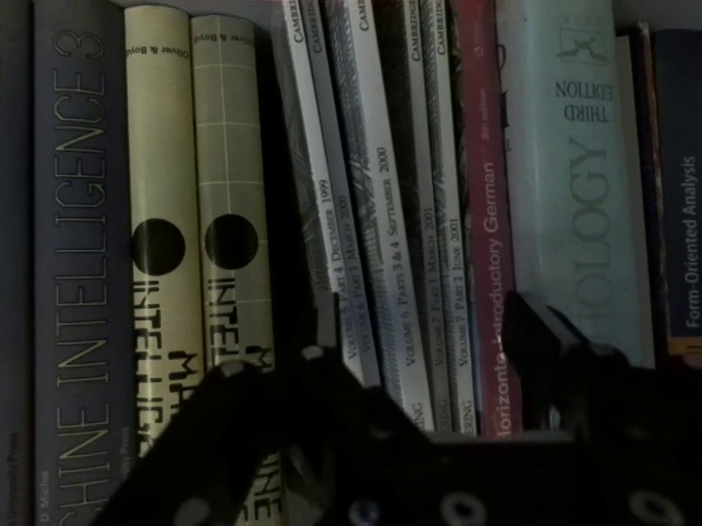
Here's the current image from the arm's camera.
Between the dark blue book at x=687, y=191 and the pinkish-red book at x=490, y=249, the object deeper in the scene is the dark blue book.
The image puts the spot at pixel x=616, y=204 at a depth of 19 cm.
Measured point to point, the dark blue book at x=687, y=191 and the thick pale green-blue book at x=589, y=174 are 7 cm apart.
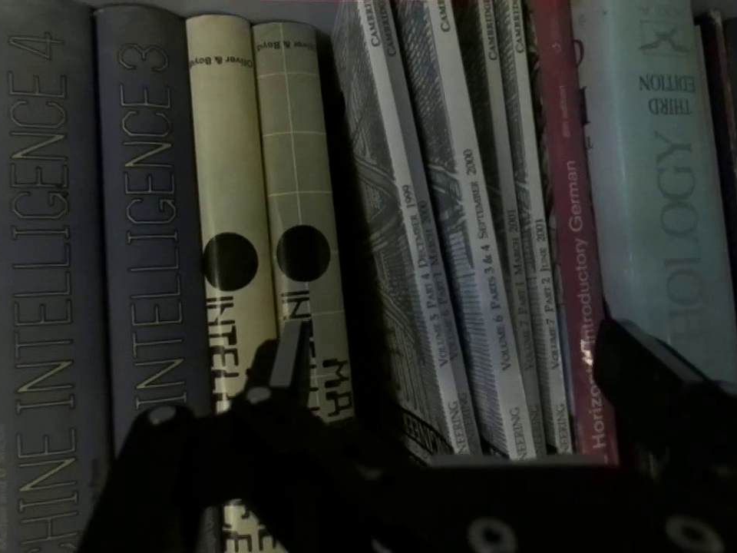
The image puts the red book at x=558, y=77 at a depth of 19 cm.
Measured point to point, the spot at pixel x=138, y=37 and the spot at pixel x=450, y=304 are 16 cm apart.
